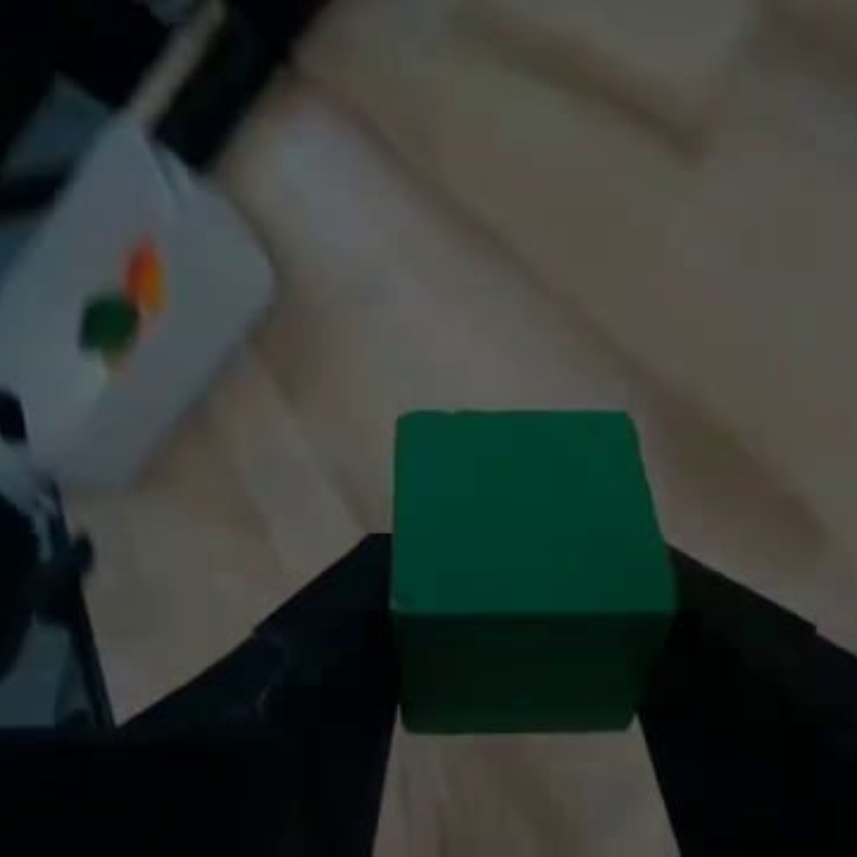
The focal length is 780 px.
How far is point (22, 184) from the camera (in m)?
0.841
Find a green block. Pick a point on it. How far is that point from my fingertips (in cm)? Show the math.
Where the fingertips would meet: pixel (519, 565), depth ≈ 10.9 cm
Green block: pixel (534, 574), depth ≈ 8.3 cm
Ahead = object depth - fingertip depth = 8.3 - 10.9 = -2.6 cm
Right of the fingertips ≈ -0.1 cm
Down from the fingertips ≈ -0.3 cm
Distance = √(ahead² + right² + down²) = √((-2.6)² + (-0.1)² + (-0.3)²) = 2.6 cm
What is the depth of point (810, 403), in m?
0.250
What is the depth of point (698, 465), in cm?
26.7
